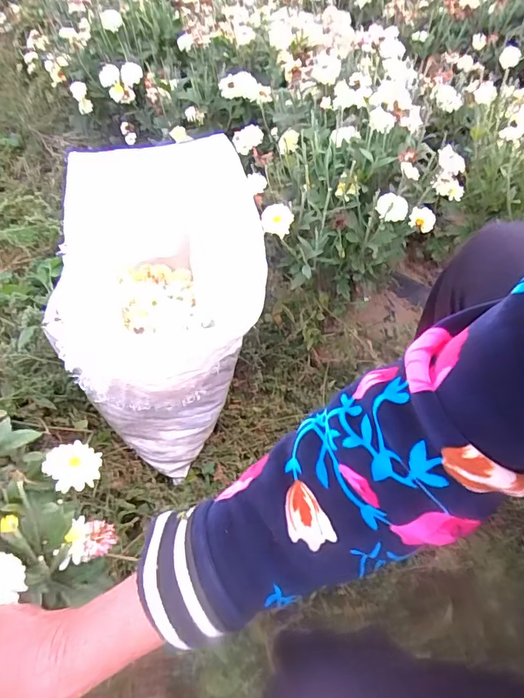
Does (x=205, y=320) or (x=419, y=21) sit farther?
(x=419, y=21)

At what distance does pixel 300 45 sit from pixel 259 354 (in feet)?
1.812

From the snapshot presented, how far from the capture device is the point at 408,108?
0.619 meters

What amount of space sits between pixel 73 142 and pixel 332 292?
2.798ft

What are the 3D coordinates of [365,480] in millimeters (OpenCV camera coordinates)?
(53, 67, 235)

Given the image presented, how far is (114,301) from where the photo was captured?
0.725m

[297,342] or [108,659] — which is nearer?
[108,659]

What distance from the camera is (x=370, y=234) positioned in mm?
610

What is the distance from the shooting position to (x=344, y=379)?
80.3 cm

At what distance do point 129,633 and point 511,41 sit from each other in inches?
42.89

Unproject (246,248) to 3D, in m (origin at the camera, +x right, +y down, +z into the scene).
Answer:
(-0.022, -0.136, 0.622)

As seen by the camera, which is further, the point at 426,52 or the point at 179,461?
the point at 426,52

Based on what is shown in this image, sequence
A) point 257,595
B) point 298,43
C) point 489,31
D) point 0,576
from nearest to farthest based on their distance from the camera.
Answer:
point 257,595 → point 0,576 → point 298,43 → point 489,31

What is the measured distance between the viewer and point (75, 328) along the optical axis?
2.150 feet

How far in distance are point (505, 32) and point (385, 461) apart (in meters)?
0.990

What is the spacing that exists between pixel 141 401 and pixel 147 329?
0.142 meters

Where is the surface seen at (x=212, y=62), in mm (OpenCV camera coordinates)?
(-87, -502, 805)

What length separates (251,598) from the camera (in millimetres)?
252

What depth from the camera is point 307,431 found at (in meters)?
0.260

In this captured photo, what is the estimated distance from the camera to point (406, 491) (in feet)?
0.769

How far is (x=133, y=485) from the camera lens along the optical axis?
69.6 cm

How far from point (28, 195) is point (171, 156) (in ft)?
2.539

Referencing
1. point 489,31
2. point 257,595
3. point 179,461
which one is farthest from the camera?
point 489,31
